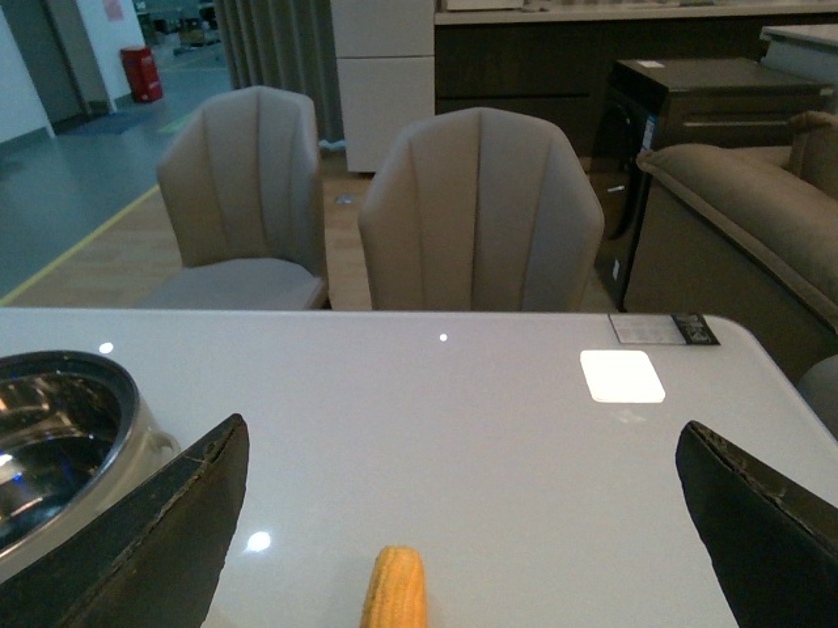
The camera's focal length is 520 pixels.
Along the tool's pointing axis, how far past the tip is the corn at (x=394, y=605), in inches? 5.4 in
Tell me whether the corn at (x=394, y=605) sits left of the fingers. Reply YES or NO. YES
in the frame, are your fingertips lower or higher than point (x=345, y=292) lower
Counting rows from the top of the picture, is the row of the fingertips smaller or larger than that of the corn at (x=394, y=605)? smaller
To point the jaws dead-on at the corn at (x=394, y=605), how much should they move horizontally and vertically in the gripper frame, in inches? 1.0 in to the left, 11.2 in down
